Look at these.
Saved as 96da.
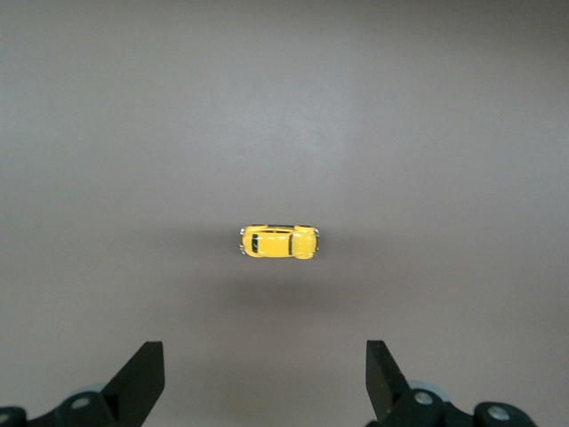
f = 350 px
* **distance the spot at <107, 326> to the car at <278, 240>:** 12 inches
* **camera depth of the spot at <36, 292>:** 21 inches
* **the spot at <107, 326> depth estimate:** 21 inches
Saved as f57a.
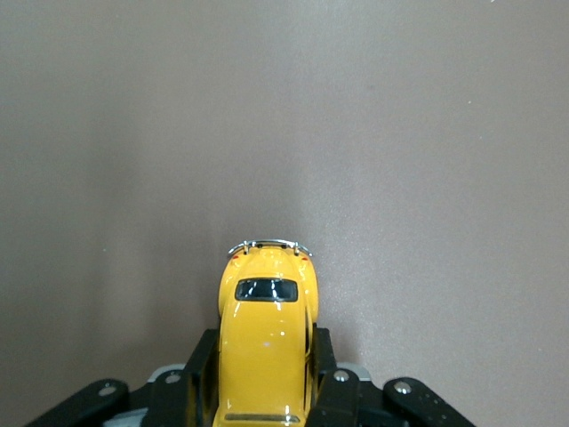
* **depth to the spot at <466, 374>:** 6 inches
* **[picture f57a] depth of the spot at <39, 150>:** 7 inches
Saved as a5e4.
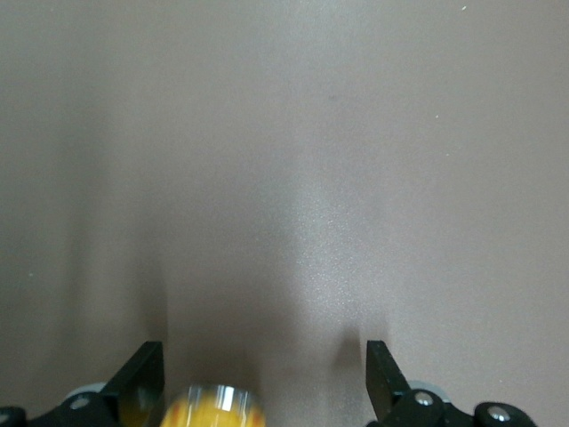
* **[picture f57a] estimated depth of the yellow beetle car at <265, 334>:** 5 inches
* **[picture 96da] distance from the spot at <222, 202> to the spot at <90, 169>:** 8 inches
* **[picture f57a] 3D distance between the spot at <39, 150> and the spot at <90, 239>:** 2 inches
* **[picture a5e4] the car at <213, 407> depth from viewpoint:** 5 inches
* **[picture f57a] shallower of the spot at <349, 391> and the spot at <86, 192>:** The spot at <349, 391>
